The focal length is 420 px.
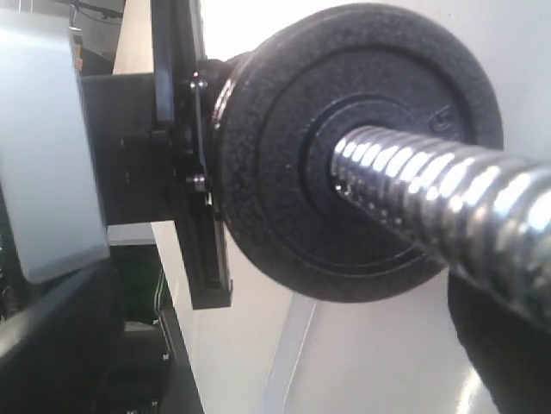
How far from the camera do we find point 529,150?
16.8 centimetres

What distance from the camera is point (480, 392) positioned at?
164 mm

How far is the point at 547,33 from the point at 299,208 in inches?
5.09

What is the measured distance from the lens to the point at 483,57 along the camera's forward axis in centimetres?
19.2

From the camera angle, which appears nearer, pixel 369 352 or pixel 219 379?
pixel 369 352

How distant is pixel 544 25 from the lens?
0.170 metres

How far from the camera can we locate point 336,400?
9.61 inches

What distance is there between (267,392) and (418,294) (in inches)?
6.72

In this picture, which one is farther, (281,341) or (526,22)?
(281,341)

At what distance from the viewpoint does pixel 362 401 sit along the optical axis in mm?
225

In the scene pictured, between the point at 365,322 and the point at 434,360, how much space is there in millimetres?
49

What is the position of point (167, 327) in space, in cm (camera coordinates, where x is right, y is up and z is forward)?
(-14.3, -18.6, 57.0)

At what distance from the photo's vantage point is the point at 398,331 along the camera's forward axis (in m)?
0.206

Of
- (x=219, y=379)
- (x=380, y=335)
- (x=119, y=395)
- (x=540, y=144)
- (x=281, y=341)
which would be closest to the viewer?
(x=540, y=144)

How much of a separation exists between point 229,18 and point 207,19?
0.348 ft

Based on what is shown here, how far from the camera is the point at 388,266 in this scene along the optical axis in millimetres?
129

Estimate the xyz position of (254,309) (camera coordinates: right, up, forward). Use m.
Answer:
(-0.017, -0.101, 0.355)

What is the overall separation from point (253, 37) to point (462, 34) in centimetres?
27.9

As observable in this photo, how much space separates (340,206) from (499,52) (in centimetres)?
12.1

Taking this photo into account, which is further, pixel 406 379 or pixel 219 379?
pixel 219 379

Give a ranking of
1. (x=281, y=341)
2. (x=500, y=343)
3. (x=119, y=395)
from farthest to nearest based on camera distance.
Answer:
1. (x=119, y=395)
2. (x=281, y=341)
3. (x=500, y=343)

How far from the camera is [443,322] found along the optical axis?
184 mm

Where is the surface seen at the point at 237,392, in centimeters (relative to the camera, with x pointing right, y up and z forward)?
(-3.2, -17.4, 36.5)
